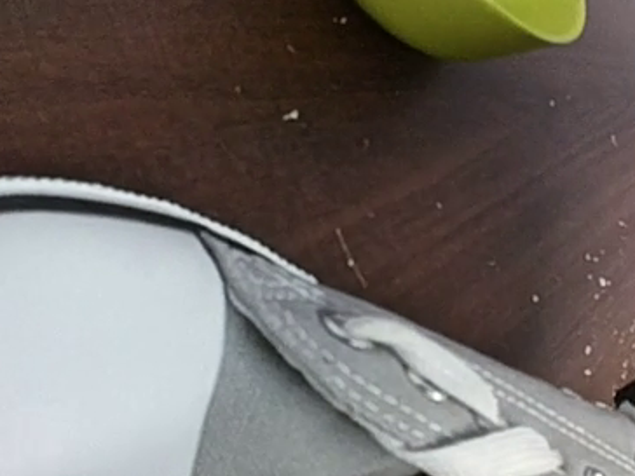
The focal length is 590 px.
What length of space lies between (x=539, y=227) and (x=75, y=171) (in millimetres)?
177

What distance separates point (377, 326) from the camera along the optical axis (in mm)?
97

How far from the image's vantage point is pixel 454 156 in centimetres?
20.5

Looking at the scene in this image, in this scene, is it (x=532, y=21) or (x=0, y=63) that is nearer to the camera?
(x=0, y=63)

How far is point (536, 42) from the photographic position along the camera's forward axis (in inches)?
6.53

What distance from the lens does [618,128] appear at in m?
0.312

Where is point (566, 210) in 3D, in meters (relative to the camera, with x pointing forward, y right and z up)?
(0.244, 0.110, 0.014)

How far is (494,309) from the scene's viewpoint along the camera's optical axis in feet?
0.638

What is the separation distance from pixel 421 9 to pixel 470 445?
0.410ft

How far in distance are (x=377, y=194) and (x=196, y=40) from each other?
0.070 meters

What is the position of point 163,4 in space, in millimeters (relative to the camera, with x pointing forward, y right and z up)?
(149, -43, 63)

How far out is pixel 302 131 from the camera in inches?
6.54

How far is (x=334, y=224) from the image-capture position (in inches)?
6.44

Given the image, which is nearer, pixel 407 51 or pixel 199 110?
pixel 199 110

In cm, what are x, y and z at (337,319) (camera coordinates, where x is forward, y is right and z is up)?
(9.6, 0.3, -1.3)

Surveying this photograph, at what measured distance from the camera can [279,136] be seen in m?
0.161

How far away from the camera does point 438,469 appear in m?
0.090

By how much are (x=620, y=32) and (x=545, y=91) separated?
171 mm

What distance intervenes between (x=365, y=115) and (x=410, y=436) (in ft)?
0.382

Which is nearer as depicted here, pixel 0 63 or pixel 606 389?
pixel 0 63

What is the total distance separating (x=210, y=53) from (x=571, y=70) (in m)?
0.220

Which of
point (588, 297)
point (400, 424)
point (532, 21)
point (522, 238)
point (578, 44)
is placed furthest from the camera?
point (578, 44)

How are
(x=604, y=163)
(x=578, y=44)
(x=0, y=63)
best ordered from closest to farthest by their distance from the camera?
(x=0, y=63)
(x=604, y=163)
(x=578, y=44)
